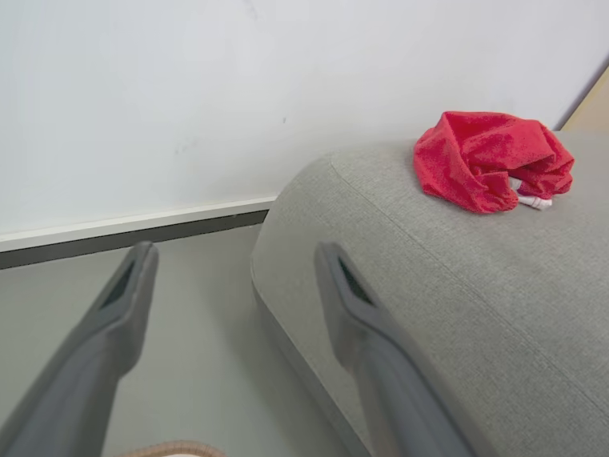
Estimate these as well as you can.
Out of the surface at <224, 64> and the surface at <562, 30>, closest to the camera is the surface at <224, 64>.
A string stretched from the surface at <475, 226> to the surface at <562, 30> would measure 99 cm.
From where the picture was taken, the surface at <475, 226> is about 45 cm away.
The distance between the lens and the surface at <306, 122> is 79 cm.
